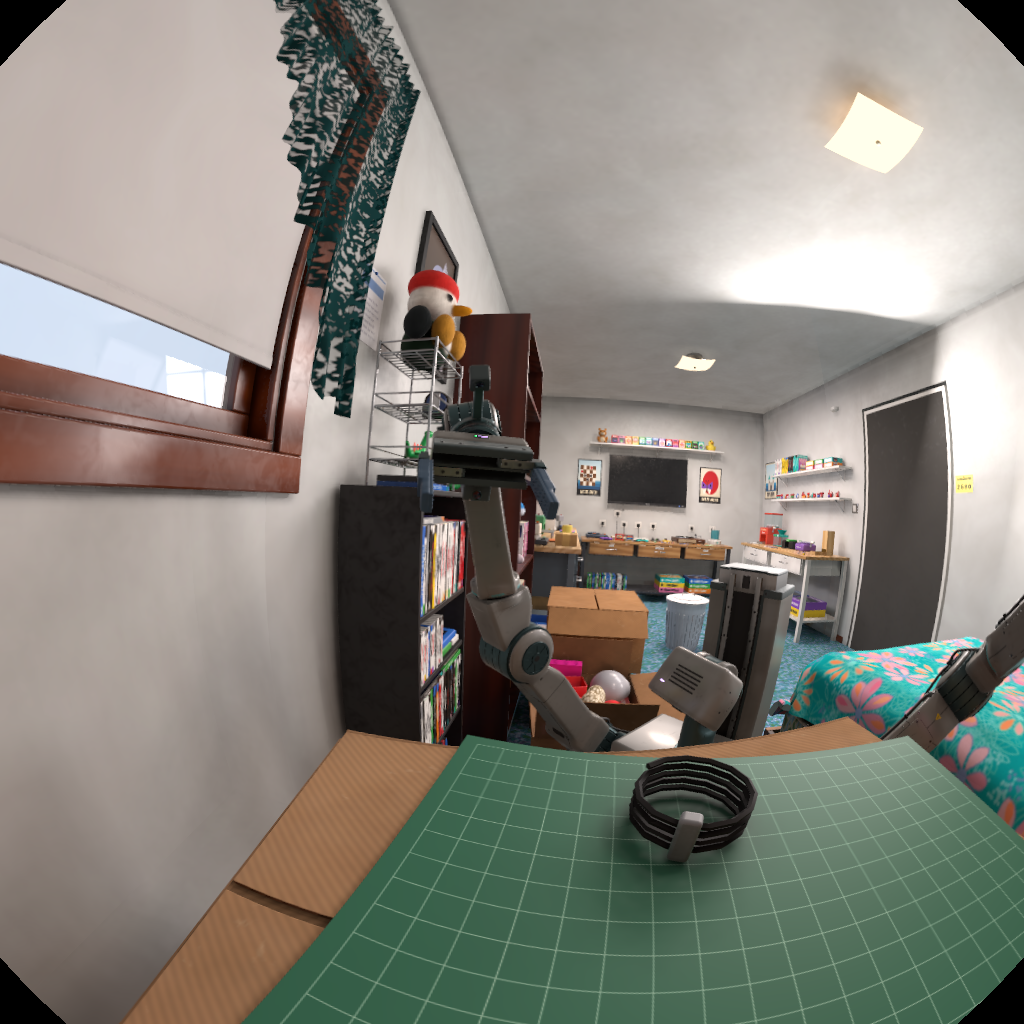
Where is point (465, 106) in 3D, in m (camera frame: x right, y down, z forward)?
(-0.162, -1.415, 0.919)

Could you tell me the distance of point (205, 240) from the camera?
1.185 ft

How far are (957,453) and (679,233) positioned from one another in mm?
2245

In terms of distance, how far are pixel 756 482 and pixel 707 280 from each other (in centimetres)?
352.6

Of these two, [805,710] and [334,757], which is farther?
[805,710]

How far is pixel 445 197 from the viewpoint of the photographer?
1.201 m

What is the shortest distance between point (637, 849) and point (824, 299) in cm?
288.3

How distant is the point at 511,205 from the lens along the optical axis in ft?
5.008

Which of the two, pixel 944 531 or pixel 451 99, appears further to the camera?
pixel 944 531

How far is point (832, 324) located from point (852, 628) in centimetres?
245.4

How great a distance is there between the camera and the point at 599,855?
0.594ft

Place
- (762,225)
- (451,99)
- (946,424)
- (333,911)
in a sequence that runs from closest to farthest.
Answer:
(333,911) < (451,99) < (762,225) < (946,424)

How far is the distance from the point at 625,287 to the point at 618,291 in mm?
70

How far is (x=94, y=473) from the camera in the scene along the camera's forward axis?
26.3 cm

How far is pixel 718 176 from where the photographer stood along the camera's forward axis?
1.114 meters

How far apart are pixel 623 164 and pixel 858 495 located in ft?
10.455

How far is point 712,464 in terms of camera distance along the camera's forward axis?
475.3cm

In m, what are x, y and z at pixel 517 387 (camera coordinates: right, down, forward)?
(0.021, -0.473, 1.506)

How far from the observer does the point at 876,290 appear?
1.461m

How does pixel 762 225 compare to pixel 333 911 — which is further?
pixel 762 225

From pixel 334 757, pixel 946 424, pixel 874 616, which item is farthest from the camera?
pixel 874 616

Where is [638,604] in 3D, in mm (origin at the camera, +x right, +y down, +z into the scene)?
(580, 424, 1782)

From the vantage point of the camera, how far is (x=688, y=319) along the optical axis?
8.228 ft
